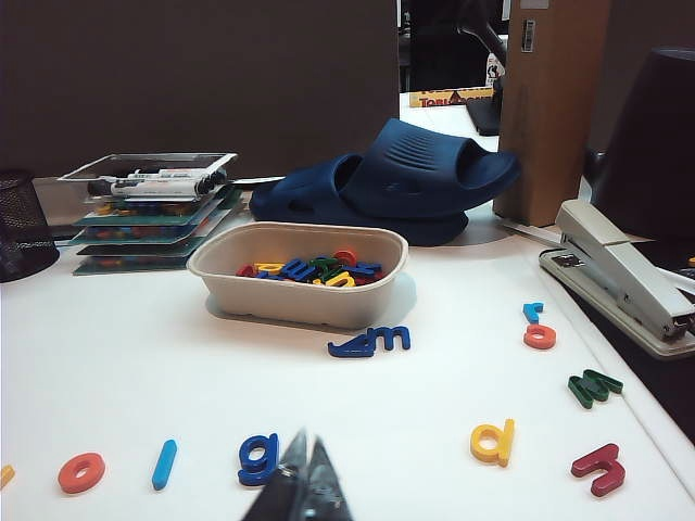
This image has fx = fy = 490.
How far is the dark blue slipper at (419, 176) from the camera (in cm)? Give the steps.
True size: about 13.9 cm
Opposite edges: (362, 161), (494, 196)
Size in the image = sqrt((494 - 362)^2 + (196 - 161)^2) = 137 px
Depth = focal length * true size / size in the image = 490 * 13.9 / 137 = 49.7 cm
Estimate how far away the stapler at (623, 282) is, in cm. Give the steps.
True size: about 5.2 cm
Opposite edges: (601, 311), (644, 257)
Size in the image = sqrt((644 - 601)^2 + (311 - 257)^2) = 69 px
Depth = focal length * true size / size in the image = 490 * 5.2 / 69 = 36.9 cm
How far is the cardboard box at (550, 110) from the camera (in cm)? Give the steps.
True size: about 8.7 cm
Opposite edges: (503, 105), (590, 115)
Size in the image = sqrt((590 - 503)^2 + (115 - 105)^2) = 88 px
Depth = focal length * true size / size in the image = 490 * 8.7 / 88 = 48.4 cm
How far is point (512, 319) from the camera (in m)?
0.403
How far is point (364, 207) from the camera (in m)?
0.530
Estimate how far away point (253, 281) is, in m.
0.391
